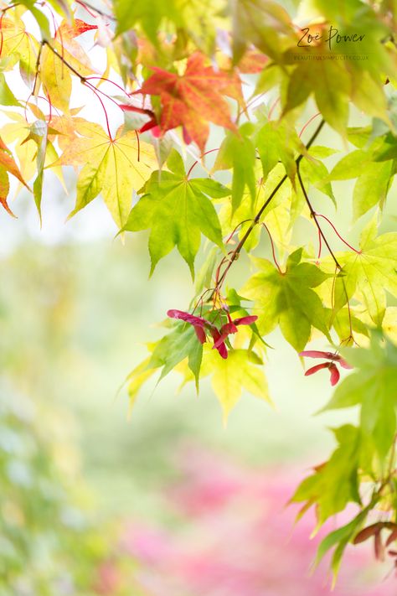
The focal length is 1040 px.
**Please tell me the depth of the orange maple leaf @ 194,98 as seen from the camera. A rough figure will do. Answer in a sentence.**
It's about 58 cm away.

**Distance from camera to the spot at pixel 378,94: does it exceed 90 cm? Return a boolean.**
False

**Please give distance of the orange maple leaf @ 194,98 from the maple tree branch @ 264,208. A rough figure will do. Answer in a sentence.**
My estimate is 10 cm.

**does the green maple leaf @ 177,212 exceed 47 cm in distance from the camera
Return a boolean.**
True

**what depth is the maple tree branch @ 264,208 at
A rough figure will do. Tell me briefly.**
Roughly 65 cm from the viewpoint.

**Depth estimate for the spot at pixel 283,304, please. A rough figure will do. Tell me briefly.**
Depth: 69 cm.

